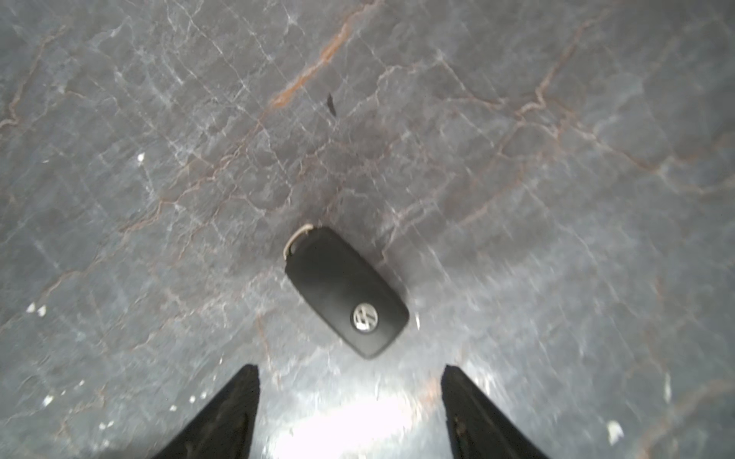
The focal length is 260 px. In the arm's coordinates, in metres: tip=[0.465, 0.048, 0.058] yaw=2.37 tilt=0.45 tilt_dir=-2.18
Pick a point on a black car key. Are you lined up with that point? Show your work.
Black car key: at (345, 290)
Spot straight below the gripper: (359, 342)
Gap right in the image ~ -0.007 m
Gap up in the image ~ 0.023 m
Image right, in the arm's axes = (cos(yaw), sin(yaw)) = (cos(2.37), sin(2.37)) = (-0.717, 0.697)
Image up, in the arm's axes = (-sin(yaw), cos(yaw)) = (-0.697, -0.717)
Move = gap right * image right + gap up * image up = -0.007 * (-0.717, 0.697) + 0.023 * (-0.697, -0.717) = (-0.011, -0.021) m
New position = tip + move = (0.465, 0.048) + (-0.011, -0.021) = (0.454, 0.027) m
Length of the move = sqrt((-0.011)**2 + (-0.021)**2) = 0.024 m
Lined up (within 0.02 m)? 0.024 >= 0.02, so no
